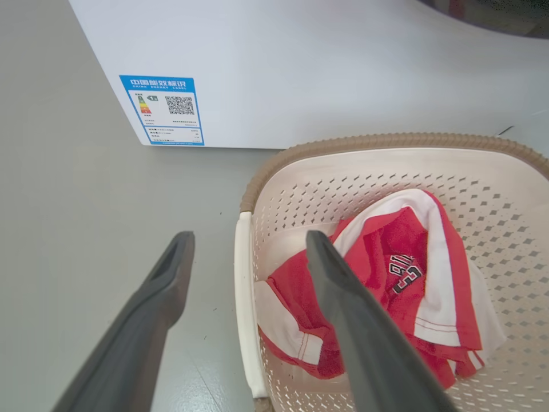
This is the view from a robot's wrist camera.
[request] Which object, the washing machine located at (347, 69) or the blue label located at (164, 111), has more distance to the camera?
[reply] The blue label, I'd say.
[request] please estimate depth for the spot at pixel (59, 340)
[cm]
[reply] Its depth is about 29.9 centimeters.
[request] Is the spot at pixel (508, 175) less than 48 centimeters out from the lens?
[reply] yep
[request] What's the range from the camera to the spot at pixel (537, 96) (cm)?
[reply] I'd say 28.1 centimeters.
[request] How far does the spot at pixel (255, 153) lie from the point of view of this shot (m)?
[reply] 0.395 meters, roughly.
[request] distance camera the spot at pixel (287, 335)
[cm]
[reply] It's about 25.3 centimeters away.
